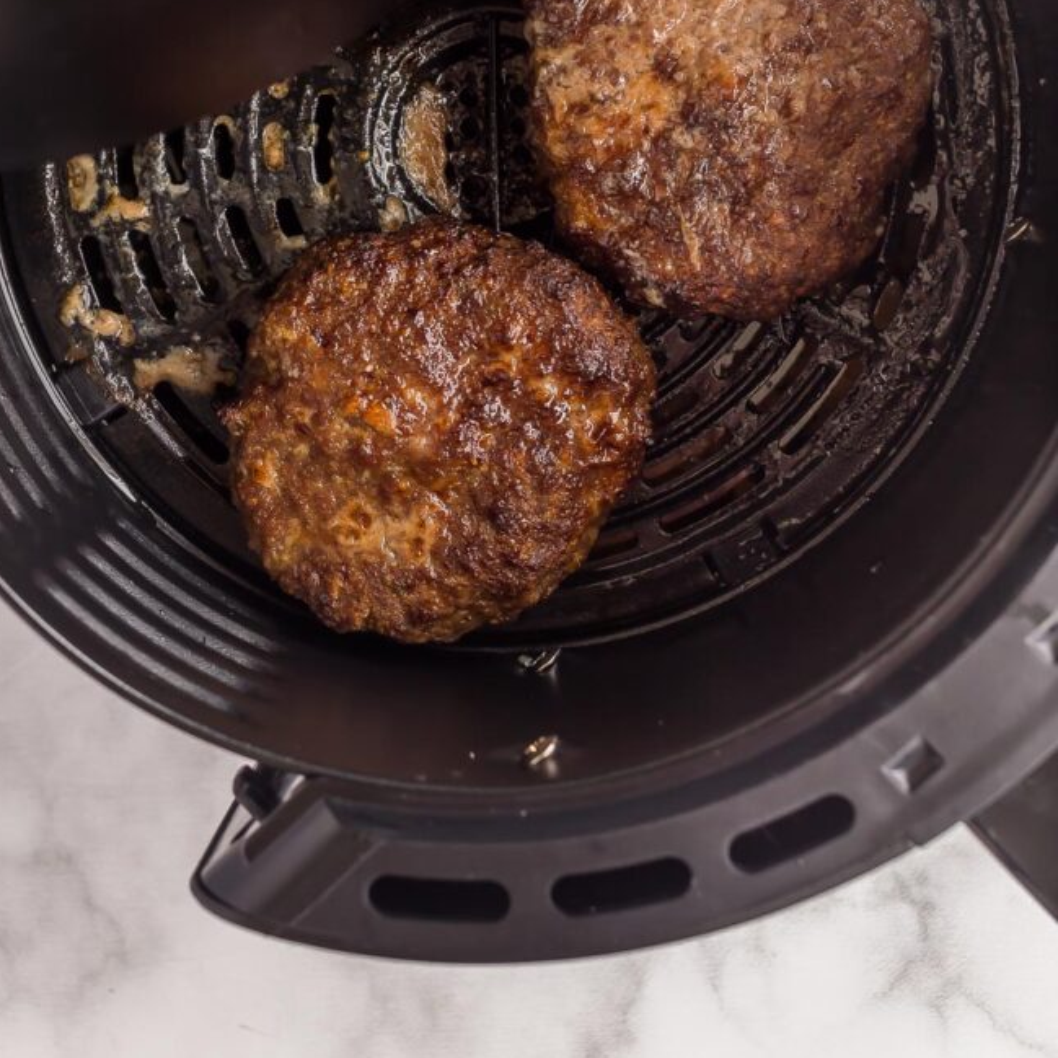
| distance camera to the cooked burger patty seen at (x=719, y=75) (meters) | 0.447 |
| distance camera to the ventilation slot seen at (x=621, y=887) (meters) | 0.385 |
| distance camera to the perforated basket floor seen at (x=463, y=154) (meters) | 0.500 |
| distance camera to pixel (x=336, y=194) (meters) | 0.495 |
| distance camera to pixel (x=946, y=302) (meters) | 0.446 |
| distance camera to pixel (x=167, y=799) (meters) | 0.510 |
